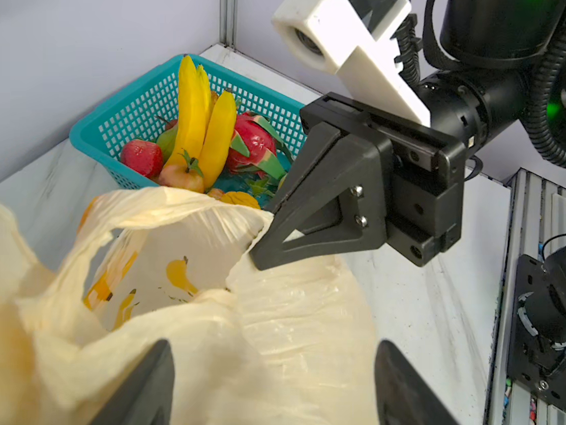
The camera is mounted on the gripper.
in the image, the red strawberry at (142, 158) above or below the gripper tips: above
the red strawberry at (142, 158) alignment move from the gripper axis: 18 centimetres left; 12 centimetres down
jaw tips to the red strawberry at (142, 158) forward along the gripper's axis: 37 centimetres
